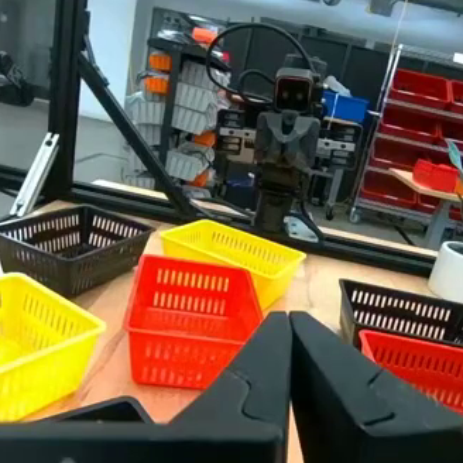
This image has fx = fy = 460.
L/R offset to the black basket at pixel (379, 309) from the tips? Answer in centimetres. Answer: right by 14.6 centimetres
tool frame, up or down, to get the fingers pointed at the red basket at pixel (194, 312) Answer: down
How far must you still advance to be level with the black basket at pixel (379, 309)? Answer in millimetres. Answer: about 367 millimetres
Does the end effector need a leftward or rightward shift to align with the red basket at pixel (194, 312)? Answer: left
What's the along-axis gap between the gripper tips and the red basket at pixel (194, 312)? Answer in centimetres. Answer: about 33.2 centimetres
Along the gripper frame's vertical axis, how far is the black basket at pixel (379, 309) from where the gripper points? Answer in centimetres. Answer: down by 18.8 centimetres
